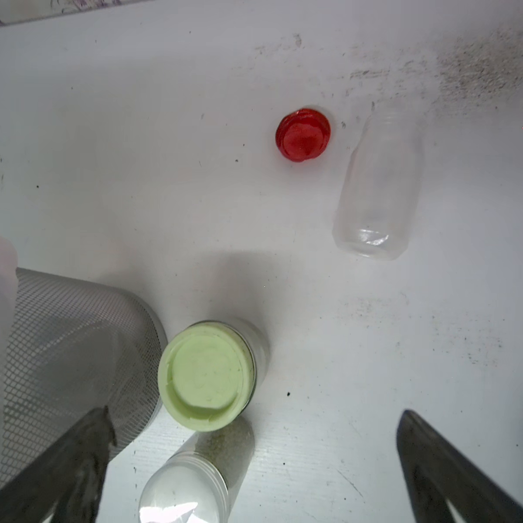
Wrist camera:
Once the picture is rotated 180 degrees, which would have the smaller top-origin y pixel value, the red lid at (304, 131) or the pale green lid at (205, 371)? -> The pale green lid.
Pushing the red lid at (304, 131) away from the pale green lid at (205, 371): left or right, camera view? -> Right.
Putting the pale green lid at (205, 371) and the red lid at (304, 131) in a lunchbox without changing their sideways order in the image, on which side does the pale green lid at (205, 371) end up: left or right? -> Left.
If the two objects were slid sideways until they lined up along the camera's line of sight, which would block the other from view, the pale green lid at (205, 371) or the red lid at (304, 131)? -> The pale green lid.
In 'the pale green lid at (205, 371) is ___ the camera than the red lid at (304, 131)', which phrase, farther from or closer to, would make the sentence right? -> Closer to.
